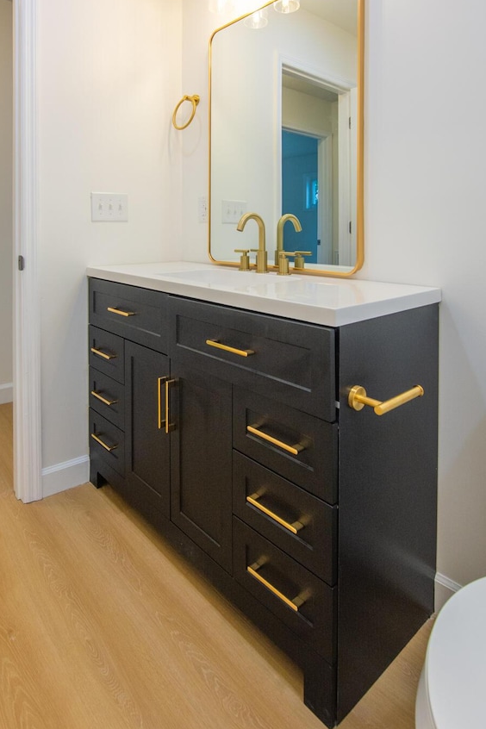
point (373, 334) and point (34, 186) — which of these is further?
point (34, 186)

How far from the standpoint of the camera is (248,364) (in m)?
1.20

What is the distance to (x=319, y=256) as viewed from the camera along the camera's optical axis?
1.69 m

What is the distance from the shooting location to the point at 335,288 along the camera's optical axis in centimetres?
135

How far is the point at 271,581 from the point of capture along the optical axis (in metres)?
1.22

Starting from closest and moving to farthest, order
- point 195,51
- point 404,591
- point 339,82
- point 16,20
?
point 404,591, point 339,82, point 16,20, point 195,51

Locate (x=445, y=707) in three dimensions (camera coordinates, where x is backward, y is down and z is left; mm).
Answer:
(-633, 420, -248)

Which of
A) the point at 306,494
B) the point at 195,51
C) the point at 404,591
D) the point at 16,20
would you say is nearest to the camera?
the point at 306,494

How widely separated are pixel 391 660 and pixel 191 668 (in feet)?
1.61

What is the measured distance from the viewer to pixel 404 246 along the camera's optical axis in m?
1.43

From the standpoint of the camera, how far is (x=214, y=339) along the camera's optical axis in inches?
52.2

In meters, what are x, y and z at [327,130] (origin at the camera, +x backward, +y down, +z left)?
(-1.59, -0.71, -0.25)

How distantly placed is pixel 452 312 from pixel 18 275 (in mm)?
1510

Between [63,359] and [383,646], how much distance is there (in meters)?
1.52

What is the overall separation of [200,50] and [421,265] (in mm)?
1417

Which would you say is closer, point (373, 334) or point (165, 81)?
point (373, 334)

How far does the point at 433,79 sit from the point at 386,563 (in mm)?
1186

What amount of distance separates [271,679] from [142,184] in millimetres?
1873

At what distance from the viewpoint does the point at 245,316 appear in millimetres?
1201

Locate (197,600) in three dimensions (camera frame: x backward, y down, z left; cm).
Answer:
(-148, 68, 13)

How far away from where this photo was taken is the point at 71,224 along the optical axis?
2.01m

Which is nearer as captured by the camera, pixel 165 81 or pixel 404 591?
pixel 404 591

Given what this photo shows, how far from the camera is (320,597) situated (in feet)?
3.53
